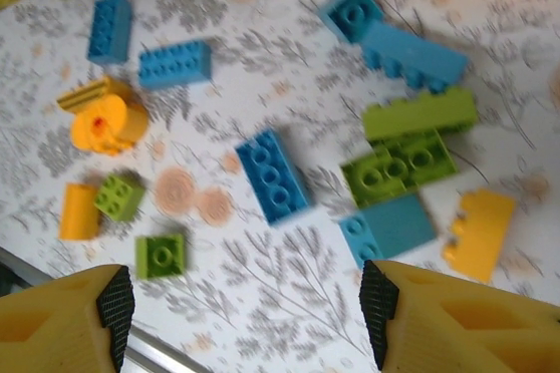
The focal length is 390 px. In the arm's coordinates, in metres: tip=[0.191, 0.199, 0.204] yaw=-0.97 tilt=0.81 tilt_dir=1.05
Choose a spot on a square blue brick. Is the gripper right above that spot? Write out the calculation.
Square blue brick: at (386, 230)
Spot straight below the gripper: (352, 255)
Error right in the picture ≈ 0.020 m
Error up in the picture ≈ 0.014 m
Picture right, in the arm's axes = (cos(yaw), sin(yaw)) = (cos(-0.97), sin(-0.97)) = (0.565, -0.825)
Picture up, in the arm's axes = (-sin(yaw), cos(yaw)) = (0.825, 0.565)
Move = error right × picture right + error up × picture up = 0.020 × (0.565, -0.825) + 0.014 × (0.825, 0.565) = (0.023, -0.009) m
Goal = tip + move = (0.191, 0.199) + (0.023, -0.009) = (0.214, 0.190) m
Length of the move = √(0.023² + (-0.009)²) = 0.025 m
Lined up (within 0.02 m)? 0.025 ≥ 0.02, so no
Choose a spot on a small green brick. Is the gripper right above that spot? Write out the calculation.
Small green brick: at (162, 253)
Spot straight below the gripper: (352, 255)
Error right in the picture ≈ -0.146 m
Error up in the picture ≈ 0.001 m
Picture right, in the arm's axes = (cos(yaw), sin(yaw)) = (cos(-0.97), sin(-0.97)) = (0.565, -0.825)
Picture up, in the arm's axes = (-sin(yaw), cos(yaw)) = (0.825, 0.565)
Move = error right × picture right + error up × picture up = -0.146 × (0.565, -0.825) + 0.001 × (0.825, 0.565) = (-0.082, 0.121) m
Goal = tip + move = (0.191, 0.199) + (-0.082, 0.121) = (0.109, 0.320) m
Length of the move = √((-0.082)² + 0.121²) = 0.146 m
Lined up (within 0.02 m)? 0.146 ≥ 0.02, so no
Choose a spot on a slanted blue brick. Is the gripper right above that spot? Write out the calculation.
Slanted blue brick: at (280, 190)
Spot straight below the gripper: (352, 255)
Error right in the picture ≈ -0.049 m
Error up in the picture ≈ 0.043 m
Picture right, in the arm's axes = (cos(yaw), sin(yaw)) = (cos(-0.97), sin(-0.97)) = (0.565, -0.825)
Picture up, in the arm's axes = (-sin(yaw), cos(yaw)) = (0.825, 0.565)
Move = error right × picture right + error up × picture up = -0.049 × (0.565, -0.825) + 0.043 × (0.825, 0.565) = (0.008, 0.065) m
Goal = tip + move = (0.191, 0.199) + (0.008, 0.065) = (0.199, 0.264) m
Length of the move = √(0.008² + 0.065²) = 0.065 m
Lined up (within 0.02 m)? 0.065 ≥ 0.02, so no
